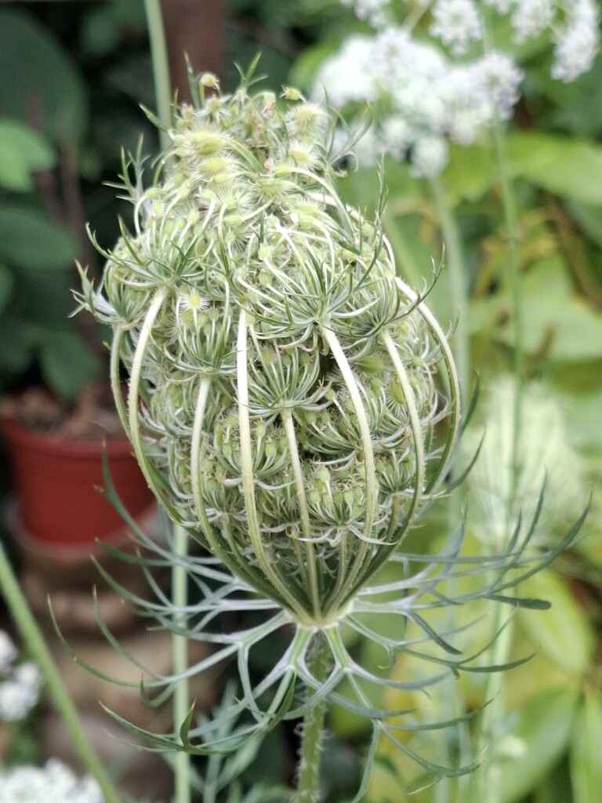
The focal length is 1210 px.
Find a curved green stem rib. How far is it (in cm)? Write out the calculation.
Location: (248, 469)
Endpoints: (241, 310), (301, 618)
Apparent span = √((301 - 241)² + (618 - 310)²) = 314 px
Actual span ≈ 2.9 cm
Distance from the camera = focal length × actual span / apparent span = 1210 × 2.9 / 314 = 11.2 cm
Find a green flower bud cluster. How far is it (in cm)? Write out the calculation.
Location: (273, 354)
Endpoints: (208, 97), (337, 615)
Apparent span = √((337 - 208)² + (615 - 97)²) = 534 px
Actual span ≈ 5.1 cm
Distance from the camera = focal length × actual span / apparent span = 1210 × 5.1 / 534 = 11.6 cm
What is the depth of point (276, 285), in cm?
11.2
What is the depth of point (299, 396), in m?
0.113
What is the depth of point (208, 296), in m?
0.113
